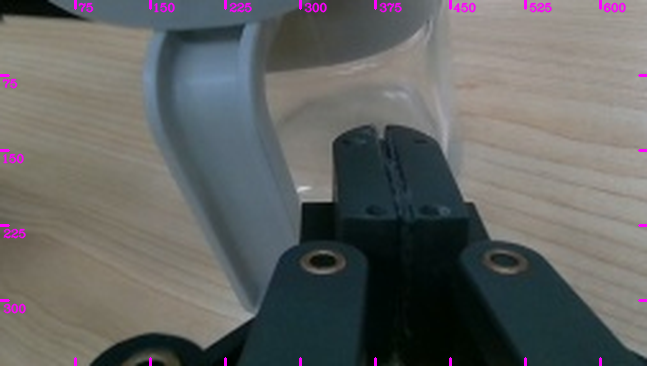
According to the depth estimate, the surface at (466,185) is 7.0 inches from the camera.
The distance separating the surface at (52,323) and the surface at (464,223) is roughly 6.0 inches.
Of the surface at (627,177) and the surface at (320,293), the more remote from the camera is the surface at (627,177).
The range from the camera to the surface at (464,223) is 3.1 inches.
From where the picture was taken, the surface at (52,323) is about 7.2 inches away.
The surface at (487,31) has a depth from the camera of 9.1 inches.
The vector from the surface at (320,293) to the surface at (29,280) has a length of 6.5 inches.
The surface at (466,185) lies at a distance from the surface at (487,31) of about 3.4 inches.
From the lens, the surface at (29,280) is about 7.8 inches away.
